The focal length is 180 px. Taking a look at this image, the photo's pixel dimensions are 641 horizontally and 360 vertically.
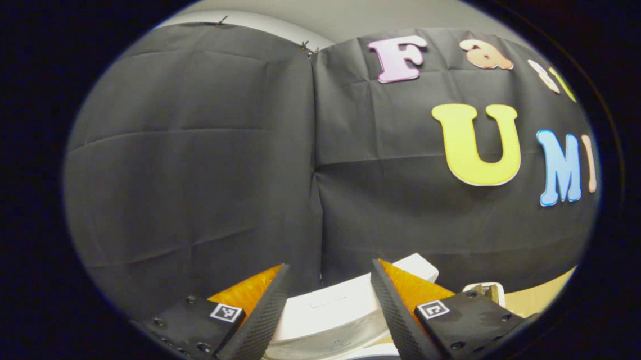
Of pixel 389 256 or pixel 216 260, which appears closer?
pixel 216 260

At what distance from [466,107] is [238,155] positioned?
85.4 centimetres

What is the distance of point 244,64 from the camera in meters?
0.599

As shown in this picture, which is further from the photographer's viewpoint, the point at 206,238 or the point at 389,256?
the point at 389,256

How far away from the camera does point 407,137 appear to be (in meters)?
0.599

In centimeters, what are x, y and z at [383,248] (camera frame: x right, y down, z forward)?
(25.1, 31.4, 64.4)

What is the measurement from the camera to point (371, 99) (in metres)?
0.689

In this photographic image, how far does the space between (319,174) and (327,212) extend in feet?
0.666

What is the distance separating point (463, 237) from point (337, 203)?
1.823ft

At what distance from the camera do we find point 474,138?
435 millimetres

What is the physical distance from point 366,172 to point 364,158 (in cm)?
6.4

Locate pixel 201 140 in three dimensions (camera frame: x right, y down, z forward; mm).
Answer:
(-399, -152, 490)

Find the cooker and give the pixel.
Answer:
(335,319)

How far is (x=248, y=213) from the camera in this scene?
1.941 ft

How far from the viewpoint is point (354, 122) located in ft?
2.421

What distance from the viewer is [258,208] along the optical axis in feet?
2.041

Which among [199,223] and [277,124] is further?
[277,124]

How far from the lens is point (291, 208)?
2.363 feet
